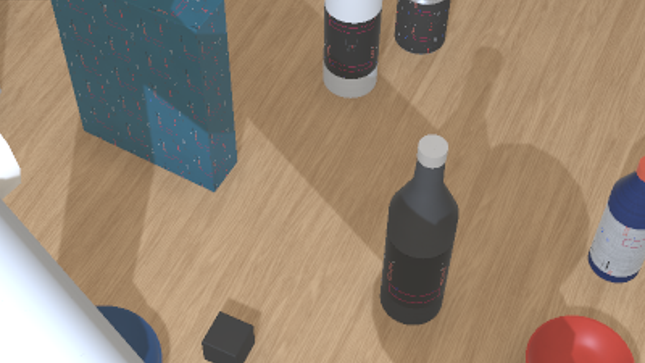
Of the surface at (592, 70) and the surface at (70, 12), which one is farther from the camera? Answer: The more distant is the surface at (592, 70).
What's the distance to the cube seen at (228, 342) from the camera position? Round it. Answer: Roughly 1.3 m from the viewpoint.
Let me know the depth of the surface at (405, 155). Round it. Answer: Roughly 1.5 m.
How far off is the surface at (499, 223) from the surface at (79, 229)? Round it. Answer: ~0.5 m
